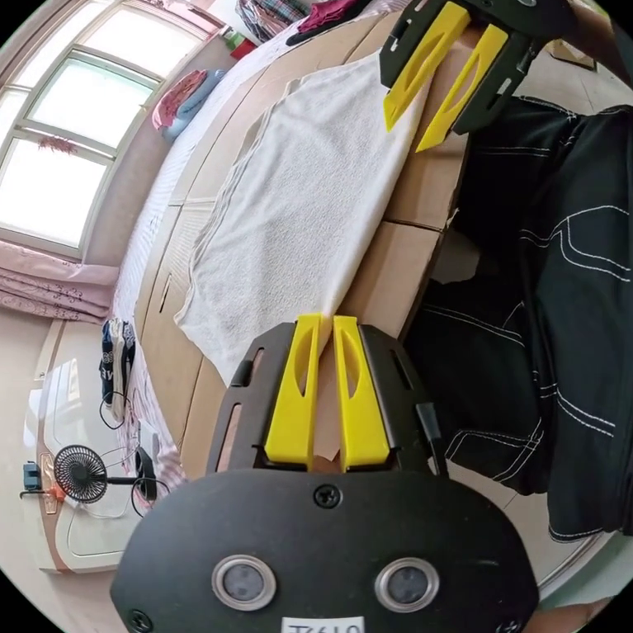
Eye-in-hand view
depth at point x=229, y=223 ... 45.9cm.
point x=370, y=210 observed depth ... 25.0cm.
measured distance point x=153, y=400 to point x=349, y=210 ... 88.5cm.
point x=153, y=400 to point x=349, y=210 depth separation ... 42.7cm.
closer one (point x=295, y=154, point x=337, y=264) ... Point x=337, y=264.
